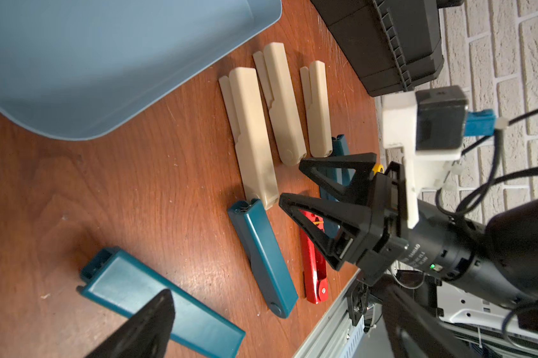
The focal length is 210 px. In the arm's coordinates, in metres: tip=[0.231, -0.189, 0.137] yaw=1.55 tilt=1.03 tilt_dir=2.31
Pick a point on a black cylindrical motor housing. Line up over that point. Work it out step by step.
Black cylindrical motor housing: at (533, 268)
Where the gripper would land: (161, 254)
Error right in the picture ≈ 0.137 m
Error up in the picture ≈ -0.001 m
Picture right, in the arm's axes = (cos(yaw), sin(yaw)) = (cos(1.55), sin(1.55)) = (0.021, 1.000)
Picture up, in the arm's axes = (-sin(yaw), cos(yaw)) = (-1.000, 0.021)
Move = error right × picture right + error up × picture up = 0.137 × (0.021, 1.000) + (-0.001) × (-1.000, 0.021) = (0.004, 0.137) m
Goal = tip + move = (0.231, -0.189) + (0.004, 0.137) = (0.235, -0.052) m
Distance to move = √(0.004² + 0.137²) = 0.137 m
Lined up to begin with (within 0.02 m)? 0.137 ≥ 0.02, so no
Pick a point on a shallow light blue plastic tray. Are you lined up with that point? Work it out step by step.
Shallow light blue plastic tray: at (91, 44)
Where the gripper would land: (161, 254)
Error right in the picture ≈ -0.061 m
Error up in the picture ≈ 0.142 m
Picture right, in the arm's axes = (cos(yaw), sin(yaw)) = (cos(1.55), sin(1.55)) = (0.021, 1.000)
Picture up, in the arm's axes = (-sin(yaw), cos(yaw)) = (-1.000, 0.021)
Move = error right × picture right + error up × picture up = -0.061 × (0.021, 1.000) + 0.142 × (-1.000, 0.021) = (-0.143, -0.058) m
Goal = tip + move = (0.231, -0.189) + (-0.143, -0.058) = (0.088, -0.247) m
Distance to move = √((-0.143)² + (-0.058)²) = 0.154 m
Lined up (within 0.02 m)? 0.154 ≥ 0.02, so no
